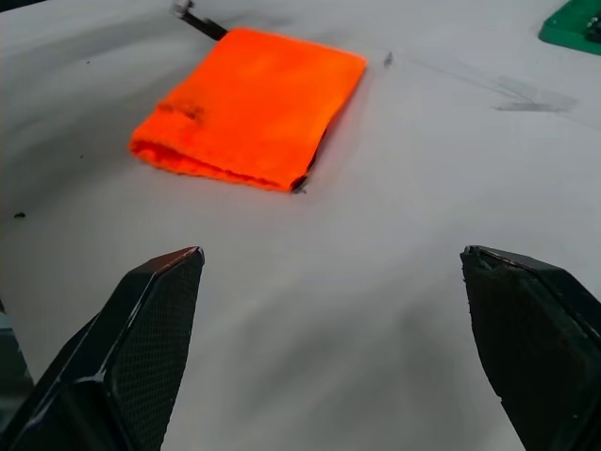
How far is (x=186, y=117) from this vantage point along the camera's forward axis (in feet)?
0.891

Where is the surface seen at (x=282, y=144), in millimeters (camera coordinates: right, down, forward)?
(-12, -56, 258)

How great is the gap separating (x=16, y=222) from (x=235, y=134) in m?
0.160

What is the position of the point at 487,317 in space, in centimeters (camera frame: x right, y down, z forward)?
(4.2, 2.1, 8.4)

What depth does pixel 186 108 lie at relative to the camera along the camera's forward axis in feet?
0.911

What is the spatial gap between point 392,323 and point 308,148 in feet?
0.452

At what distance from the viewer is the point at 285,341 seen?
167 mm

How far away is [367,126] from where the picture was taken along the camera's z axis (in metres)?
0.285

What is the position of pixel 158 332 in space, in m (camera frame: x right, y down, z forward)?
(-0.027, 0.020, 0.069)

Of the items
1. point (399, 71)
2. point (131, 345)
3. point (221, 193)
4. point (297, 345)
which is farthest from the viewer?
point (399, 71)

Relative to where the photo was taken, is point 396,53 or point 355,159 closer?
point 355,159

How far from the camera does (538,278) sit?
0.071m

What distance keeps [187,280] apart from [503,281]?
70 mm

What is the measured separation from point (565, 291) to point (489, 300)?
1.8 cm

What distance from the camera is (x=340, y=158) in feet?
0.858

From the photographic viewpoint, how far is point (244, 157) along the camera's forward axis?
25.4cm

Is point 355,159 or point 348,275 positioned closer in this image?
point 348,275

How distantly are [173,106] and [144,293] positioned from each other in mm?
244

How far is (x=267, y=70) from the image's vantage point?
0.316 m

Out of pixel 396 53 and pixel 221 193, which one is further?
pixel 396 53

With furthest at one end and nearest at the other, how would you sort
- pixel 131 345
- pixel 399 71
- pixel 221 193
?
pixel 399 71, pixel 221 193, pixel 131 345

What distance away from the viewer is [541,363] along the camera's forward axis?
2.61 inches

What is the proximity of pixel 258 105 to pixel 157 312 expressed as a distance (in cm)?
24.2
